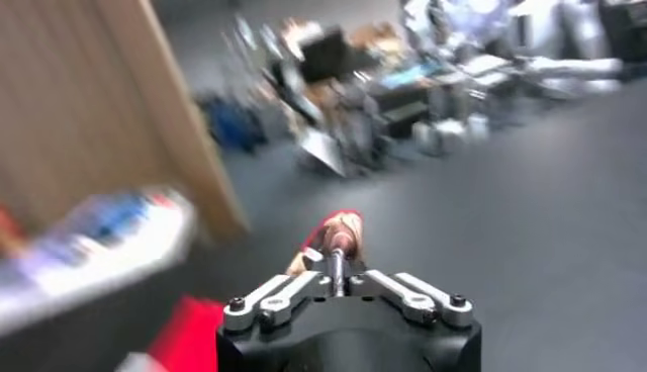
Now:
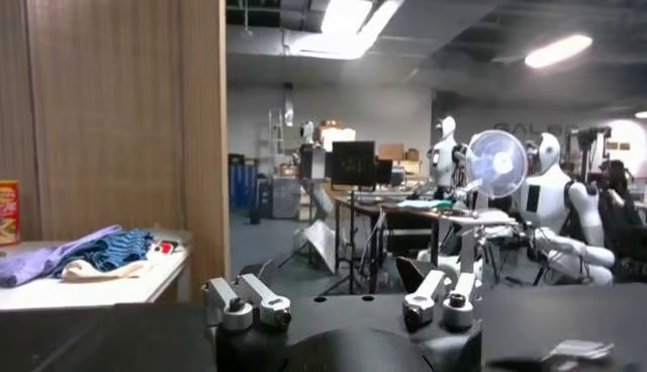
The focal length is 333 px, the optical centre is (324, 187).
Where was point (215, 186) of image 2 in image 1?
[187, 125]
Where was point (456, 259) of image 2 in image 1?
[451, 122]
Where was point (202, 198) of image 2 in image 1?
[181, 143]
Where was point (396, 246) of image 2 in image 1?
[392, 128]
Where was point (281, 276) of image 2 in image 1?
[293, 193]
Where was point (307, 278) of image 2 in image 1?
[319, 190]
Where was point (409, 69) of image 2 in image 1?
out of view
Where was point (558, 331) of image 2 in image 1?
[573, 149]
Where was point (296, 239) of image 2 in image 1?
[296, 154]
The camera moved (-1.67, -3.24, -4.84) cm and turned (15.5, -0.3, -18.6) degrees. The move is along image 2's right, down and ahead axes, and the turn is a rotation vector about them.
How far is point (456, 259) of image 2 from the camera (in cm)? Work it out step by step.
Match in image 1: (451, 122)
Lens distortion: small
With the camera's turn undone = (451, 122) rotated by (-15.5, 0.3, 18.6) degrees = (453, 256)
Parallax in x = 453 - 456 = -3 px, too small to triangulate
Depth by eye ~ 282.5 cm
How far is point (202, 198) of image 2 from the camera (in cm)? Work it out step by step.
Match in image 1: (181, 143)
Lens distortion: small
With the camera's turn undone = (181, 143) rotated by (-15.5, 0.3, 18.6) degrees = (192, 190)
Parallax in x = 192 - 202 = -10 px
Pixels from centre = 192 - 324 = -132 px
Depth = (focal length * move right - pixels from centre * move ahead) / parallax = (333 * (-1.67) - (-132) * (-4.84)) / (-10) = (-556.11 - 638.88) / (-10) = -1194.99 / (-10) = 119.5 cm
